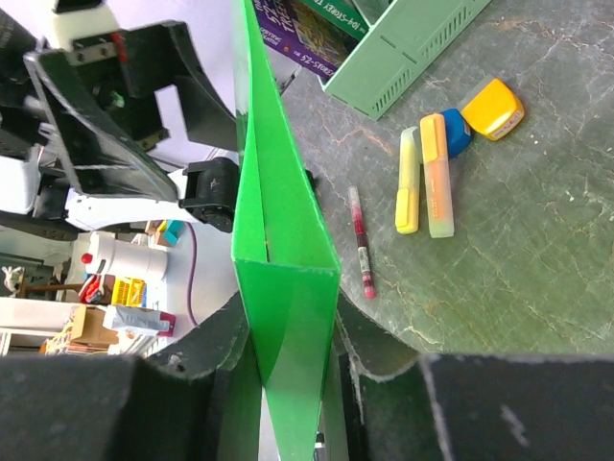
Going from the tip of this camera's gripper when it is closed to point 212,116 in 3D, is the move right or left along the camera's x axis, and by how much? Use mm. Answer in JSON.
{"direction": "left", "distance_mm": 76}

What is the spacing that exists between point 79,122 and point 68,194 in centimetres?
36.8

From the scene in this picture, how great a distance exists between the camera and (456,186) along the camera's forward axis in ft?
1.336

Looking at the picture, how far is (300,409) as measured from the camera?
0.395ft

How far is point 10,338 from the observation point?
11.508 feet

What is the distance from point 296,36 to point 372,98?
0.115m

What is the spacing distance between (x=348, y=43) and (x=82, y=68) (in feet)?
1.067

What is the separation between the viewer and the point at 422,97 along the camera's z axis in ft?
1.541

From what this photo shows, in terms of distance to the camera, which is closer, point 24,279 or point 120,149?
point 120,149

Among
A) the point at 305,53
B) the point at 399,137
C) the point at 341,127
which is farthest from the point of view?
the point at 341,127

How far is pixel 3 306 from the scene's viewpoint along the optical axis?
3343 millimetres

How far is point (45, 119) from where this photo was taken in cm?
35.7

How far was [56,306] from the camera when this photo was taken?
3536 millimetres

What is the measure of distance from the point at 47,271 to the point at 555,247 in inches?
202.13

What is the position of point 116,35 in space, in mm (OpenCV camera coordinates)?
(-142, -146, 305)

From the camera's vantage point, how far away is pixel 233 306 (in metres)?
0.108

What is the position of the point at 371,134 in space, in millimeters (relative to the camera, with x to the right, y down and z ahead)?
(81, -120, 523)

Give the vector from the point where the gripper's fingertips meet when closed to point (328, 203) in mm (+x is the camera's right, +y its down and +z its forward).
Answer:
(34, -54, 408)

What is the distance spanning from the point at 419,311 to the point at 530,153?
17.3 cm

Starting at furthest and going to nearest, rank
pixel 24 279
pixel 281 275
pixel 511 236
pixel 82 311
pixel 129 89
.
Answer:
pixel 24 279 > pixel 82 311 > pixel 511 236 > pixel 129 89 > pixel 281 275

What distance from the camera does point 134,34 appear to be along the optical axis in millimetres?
314

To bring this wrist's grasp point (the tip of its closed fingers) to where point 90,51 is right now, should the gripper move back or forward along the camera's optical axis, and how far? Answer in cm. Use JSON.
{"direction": "forward", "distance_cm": 14.0}

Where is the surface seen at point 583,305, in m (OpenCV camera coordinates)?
(0.199, 0.054, 0.300)

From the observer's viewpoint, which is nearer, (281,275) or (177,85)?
(281,275)

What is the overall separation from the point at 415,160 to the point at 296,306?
38.2cm

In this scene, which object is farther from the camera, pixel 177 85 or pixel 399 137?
pixel 399 137

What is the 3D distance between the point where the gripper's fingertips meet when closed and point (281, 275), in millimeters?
65
